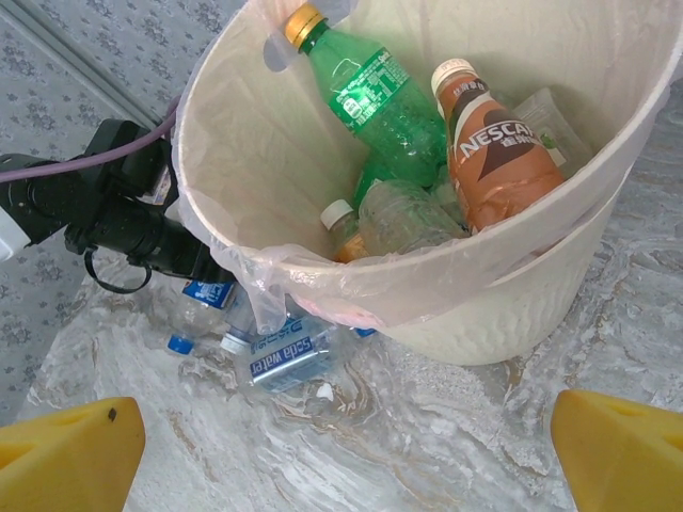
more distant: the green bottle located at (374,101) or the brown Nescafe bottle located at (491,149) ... green bottle
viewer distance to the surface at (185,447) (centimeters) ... 50.9
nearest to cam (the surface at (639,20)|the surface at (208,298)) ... surface at (639,20)
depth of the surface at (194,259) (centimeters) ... 48.2
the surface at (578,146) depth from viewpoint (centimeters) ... 27.9
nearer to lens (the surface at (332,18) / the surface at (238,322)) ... surface at (332,18)
